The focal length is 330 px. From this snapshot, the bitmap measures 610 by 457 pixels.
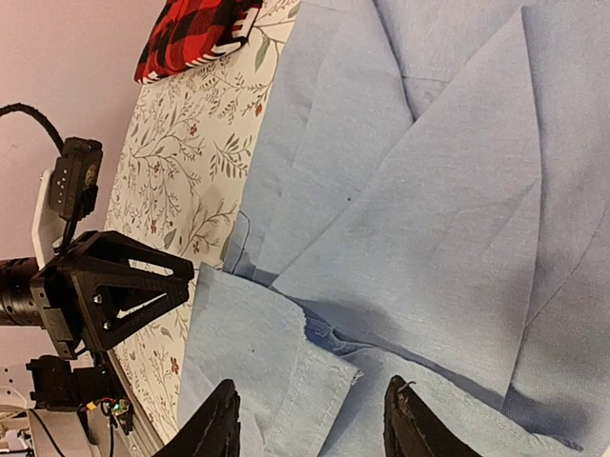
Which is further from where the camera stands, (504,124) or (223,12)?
(223,12)

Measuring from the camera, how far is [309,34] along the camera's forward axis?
0.20m

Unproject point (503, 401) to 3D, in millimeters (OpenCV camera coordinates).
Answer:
(81, 72, 103)

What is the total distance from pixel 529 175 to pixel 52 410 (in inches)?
23.78

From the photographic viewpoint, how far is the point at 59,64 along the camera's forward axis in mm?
395

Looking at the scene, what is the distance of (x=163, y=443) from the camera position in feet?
1.05

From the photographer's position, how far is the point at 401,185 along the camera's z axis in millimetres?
145

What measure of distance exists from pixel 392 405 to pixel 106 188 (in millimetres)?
610

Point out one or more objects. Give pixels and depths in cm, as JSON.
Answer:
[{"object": "cuff", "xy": [329, 382], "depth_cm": 14.2}]

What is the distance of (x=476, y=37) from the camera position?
0.13 m

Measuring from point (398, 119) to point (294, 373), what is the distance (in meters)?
0.14

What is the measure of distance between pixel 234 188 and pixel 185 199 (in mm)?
84

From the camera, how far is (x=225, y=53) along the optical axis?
0.28 m

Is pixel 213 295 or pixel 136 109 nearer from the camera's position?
pixel 213 295

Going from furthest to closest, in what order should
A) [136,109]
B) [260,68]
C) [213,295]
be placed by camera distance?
[136,109] → [260,68] → [213,295]

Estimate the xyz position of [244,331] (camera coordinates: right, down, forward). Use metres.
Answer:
(-0.041, 0.069, 0.204)

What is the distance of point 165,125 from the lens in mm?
378

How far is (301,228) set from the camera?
0.19 m
